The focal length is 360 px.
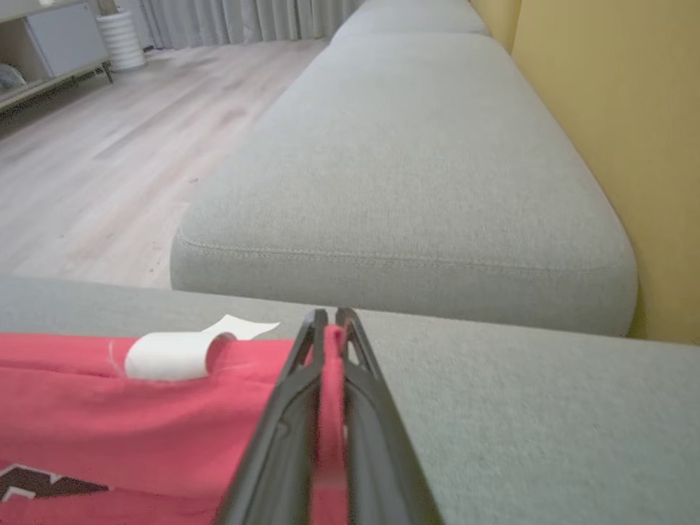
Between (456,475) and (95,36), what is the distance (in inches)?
123.33

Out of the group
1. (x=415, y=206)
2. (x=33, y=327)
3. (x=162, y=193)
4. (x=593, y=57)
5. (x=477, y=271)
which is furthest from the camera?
(x=162, y=193)

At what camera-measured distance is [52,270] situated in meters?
0.916

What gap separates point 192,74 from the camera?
2495 mm

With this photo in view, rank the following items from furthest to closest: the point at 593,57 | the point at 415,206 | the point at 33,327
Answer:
the point at 593,57 → the point at 415,206 → the point at 33,327

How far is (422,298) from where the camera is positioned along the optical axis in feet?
1.275

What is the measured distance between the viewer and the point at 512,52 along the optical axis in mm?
1134

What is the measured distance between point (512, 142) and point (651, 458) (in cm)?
43.6

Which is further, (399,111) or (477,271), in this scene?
(399,111)

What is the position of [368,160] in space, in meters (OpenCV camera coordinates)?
(0.023, -0.133, 0.487)

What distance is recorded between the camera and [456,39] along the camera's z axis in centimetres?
106.3

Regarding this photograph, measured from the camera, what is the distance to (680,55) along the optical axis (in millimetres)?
402

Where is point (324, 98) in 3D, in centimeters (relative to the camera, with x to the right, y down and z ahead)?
(-4.9, -30.4, 69.2)

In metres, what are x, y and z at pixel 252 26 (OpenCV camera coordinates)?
(-0.831, -2.003, 3.133)

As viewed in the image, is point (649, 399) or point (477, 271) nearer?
point (649, 399)

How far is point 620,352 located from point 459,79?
0.642 meters

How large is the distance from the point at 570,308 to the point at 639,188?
0.189 metres

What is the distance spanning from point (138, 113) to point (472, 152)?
2033mm

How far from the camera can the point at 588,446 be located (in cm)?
19.3

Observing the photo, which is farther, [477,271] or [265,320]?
[477,271]

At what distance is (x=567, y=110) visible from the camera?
2.242ft

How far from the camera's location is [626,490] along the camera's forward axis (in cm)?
17.3

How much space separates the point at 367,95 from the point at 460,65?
27.4 centimetres
